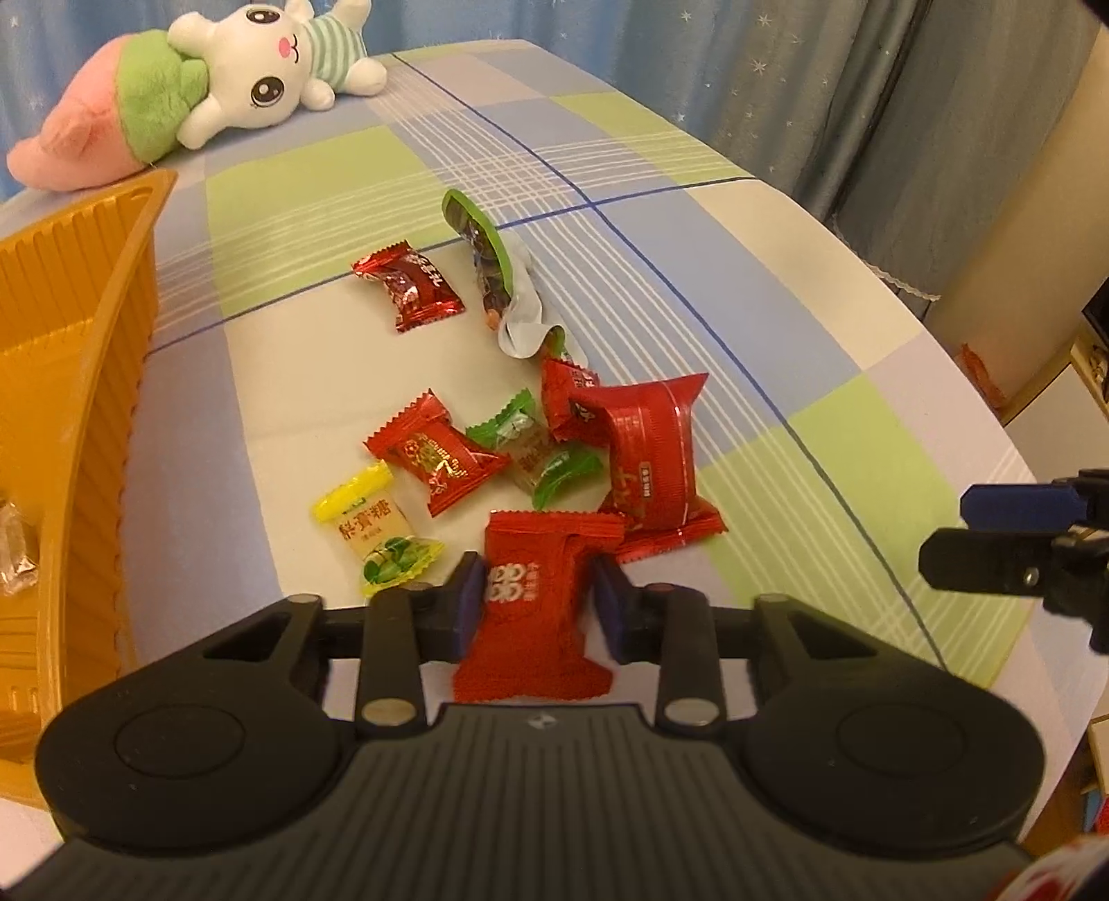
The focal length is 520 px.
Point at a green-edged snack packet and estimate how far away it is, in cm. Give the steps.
Location: (545, 464)
Edge pixels: (499, 411), (566, 482)
Span in pixels = √((566 - 499)² + (482 - 411)²) = 98 px
Real span ≈ 3.6 cm
Distance = focal length × real span / span in pixels = 520 × 3.6 / 98 = 19.1 cm
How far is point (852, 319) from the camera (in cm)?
26.8
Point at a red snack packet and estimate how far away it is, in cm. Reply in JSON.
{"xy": [421, 439], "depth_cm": 17.9}
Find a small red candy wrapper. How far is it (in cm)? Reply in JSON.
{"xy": [421, 295], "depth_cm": 22.6}
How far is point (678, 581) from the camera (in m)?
0.176
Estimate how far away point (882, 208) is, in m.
0.910
